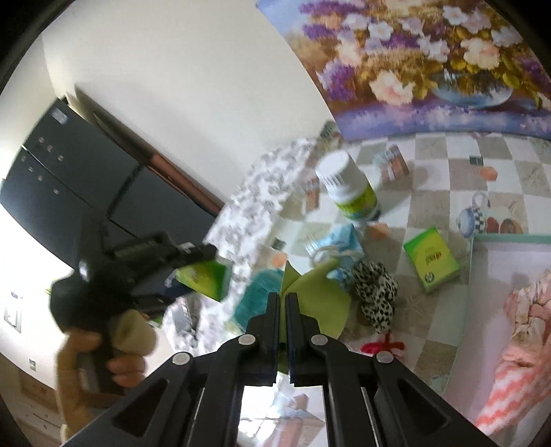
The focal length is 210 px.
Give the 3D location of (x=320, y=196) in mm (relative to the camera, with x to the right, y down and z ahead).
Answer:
(79, -88, 397)

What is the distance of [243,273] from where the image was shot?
1.404 ft

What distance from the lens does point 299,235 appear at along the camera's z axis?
14.88 inches

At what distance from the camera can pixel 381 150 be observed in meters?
0.348

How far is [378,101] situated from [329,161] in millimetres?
211

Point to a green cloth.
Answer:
(319, 303)

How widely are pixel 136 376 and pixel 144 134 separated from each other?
142.9cm

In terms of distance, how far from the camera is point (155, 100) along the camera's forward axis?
687mm

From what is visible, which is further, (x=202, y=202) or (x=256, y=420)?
(x=202, y=202)

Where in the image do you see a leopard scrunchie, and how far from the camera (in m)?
[375,292], 0.188 m

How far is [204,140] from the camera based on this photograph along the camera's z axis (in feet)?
2.874

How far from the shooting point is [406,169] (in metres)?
0.290

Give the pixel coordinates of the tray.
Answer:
[487, 309]

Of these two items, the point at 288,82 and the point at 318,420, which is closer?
the point at 318,420

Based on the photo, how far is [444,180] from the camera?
23.1 cm

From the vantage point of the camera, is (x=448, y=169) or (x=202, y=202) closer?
(x=448, y=169)

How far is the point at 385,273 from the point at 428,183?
16.6 cm

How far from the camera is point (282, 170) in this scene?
557 millimetres

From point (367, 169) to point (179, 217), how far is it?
1.348 metres

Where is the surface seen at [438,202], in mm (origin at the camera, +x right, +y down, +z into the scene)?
(218, -55, 227)
